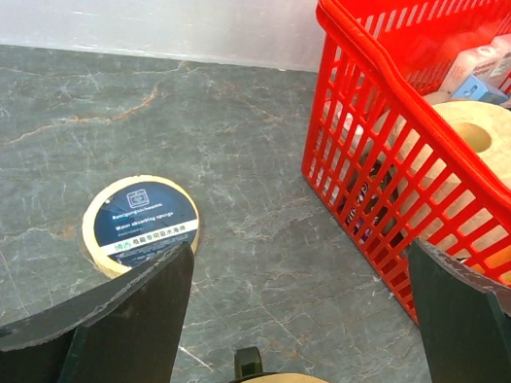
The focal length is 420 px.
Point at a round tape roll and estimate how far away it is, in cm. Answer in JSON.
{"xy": [140, 219], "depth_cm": 40.4}
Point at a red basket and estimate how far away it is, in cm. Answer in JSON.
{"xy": [403, 17], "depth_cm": 41.3}
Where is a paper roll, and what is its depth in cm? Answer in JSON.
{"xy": [494, 131], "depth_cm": 36.4}
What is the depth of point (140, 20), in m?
0.53
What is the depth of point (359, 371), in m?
0.42
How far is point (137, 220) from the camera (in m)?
0.40
